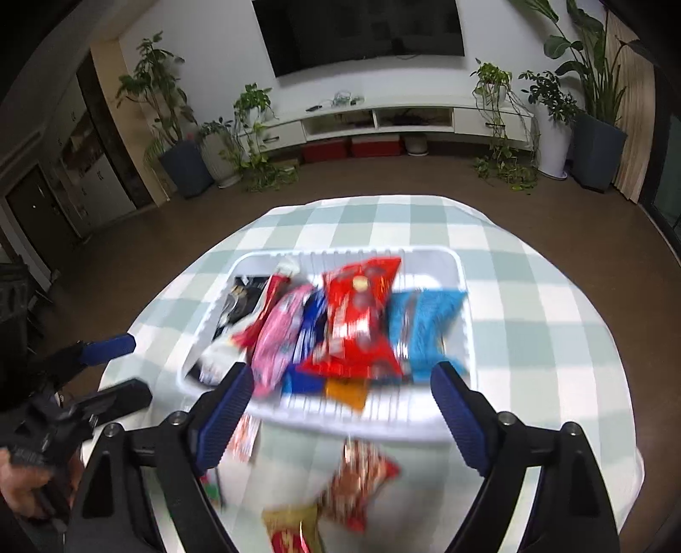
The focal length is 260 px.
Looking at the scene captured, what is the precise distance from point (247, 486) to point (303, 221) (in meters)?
0.36

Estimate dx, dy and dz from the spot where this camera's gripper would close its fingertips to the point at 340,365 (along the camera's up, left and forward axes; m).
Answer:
(-0.012, 0.001, 0.048)

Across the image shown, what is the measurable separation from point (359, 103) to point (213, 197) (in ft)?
4.41

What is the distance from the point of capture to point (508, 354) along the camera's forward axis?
0.20 metres

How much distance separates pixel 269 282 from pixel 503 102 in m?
1.72

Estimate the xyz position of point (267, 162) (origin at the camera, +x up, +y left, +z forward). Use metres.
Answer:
(1.037, 0.568, 1.784)

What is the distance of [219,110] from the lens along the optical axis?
1.57m

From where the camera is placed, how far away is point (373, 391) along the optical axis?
21.0cm

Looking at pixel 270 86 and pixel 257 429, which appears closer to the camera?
pixel 257 429

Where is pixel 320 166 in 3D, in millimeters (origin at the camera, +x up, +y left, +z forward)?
(932, 150, 1724)

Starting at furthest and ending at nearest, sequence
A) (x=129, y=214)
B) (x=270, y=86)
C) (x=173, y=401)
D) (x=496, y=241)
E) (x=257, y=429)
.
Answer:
(x=129, y=214)
(x=270, y=86)
(x=496, y=241)
(x=173, y=401)
(x=257, y=429)

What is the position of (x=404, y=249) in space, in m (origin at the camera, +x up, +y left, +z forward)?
(0.050, -0.069, 0.275)

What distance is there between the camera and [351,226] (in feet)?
1.21

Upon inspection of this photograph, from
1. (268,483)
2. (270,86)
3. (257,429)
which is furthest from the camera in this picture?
(270,86)

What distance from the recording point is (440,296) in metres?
0.21

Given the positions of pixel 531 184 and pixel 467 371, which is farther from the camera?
pixel 531 184

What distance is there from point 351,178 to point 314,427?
1.56 metres

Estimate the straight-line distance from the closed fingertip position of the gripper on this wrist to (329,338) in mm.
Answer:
49

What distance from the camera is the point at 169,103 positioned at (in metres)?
1.41

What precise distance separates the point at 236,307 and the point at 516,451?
266 millimetres

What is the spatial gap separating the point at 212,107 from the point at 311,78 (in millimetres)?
860

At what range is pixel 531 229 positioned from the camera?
37.41 inches

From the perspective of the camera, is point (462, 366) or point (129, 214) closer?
point (462, 366)

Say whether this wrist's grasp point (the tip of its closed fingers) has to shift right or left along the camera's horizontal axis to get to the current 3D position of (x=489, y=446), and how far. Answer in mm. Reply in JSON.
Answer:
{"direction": "right", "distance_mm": 43}

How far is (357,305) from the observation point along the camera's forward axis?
18.2 centimetres

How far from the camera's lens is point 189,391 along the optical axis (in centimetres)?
20.4

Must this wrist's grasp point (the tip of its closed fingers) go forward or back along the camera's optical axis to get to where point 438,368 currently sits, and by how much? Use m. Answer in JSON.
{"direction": "back", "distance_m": 0.025}
